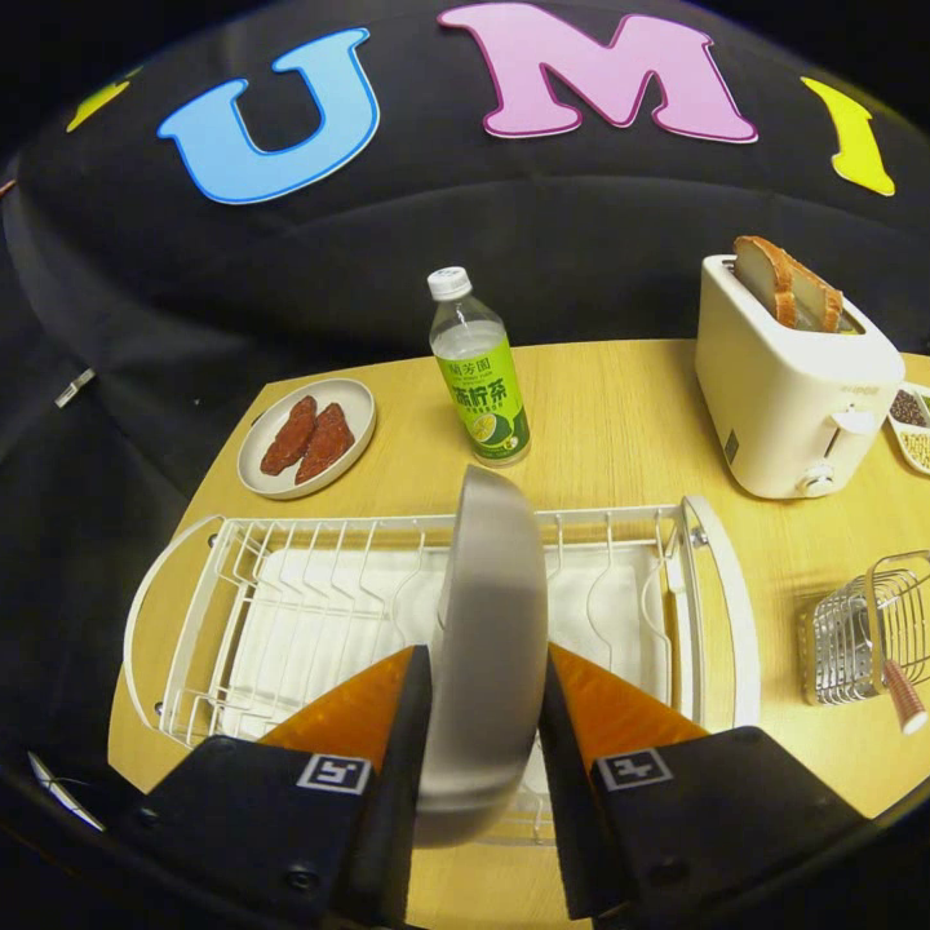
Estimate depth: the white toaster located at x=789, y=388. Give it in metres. 0.216 m.
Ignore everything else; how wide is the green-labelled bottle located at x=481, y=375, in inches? 2.2 in.
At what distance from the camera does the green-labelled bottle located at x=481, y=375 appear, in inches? 12.1 in.
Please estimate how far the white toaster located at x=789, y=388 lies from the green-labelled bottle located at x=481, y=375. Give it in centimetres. 22.1 cm.
